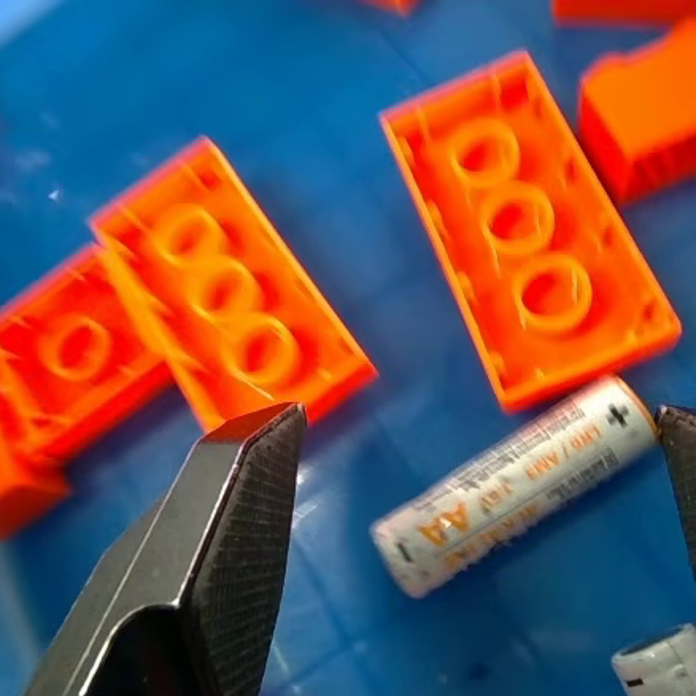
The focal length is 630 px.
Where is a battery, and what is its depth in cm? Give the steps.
Position in the image: (514, 487)
Edges: (387, 566), (641, 403)
Span in pixels = √((641 − 387)² + (566 − 403)²) = 302 px
Actual span ≈ 5.1 cm
Distance = focal length × actual span / span in pixels = 630 × 5.1 / 302 = 10.6 cm
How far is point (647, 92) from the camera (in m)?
0.11
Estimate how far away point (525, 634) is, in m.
0.11
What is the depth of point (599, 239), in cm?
11.7
